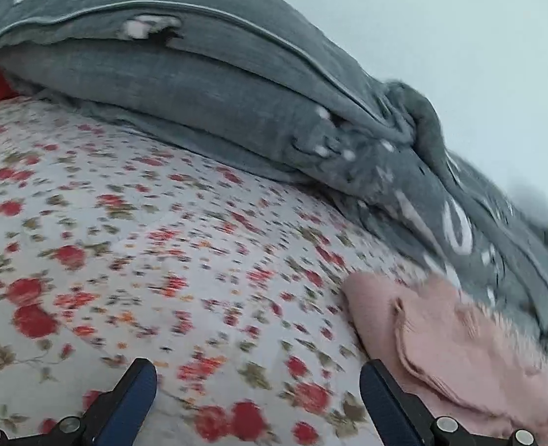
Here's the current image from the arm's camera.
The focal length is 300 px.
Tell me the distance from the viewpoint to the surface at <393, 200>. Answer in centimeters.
40 cm.
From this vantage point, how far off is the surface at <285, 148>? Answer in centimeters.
38 cm.
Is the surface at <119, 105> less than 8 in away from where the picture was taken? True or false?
False.
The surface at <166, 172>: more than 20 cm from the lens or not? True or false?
True.
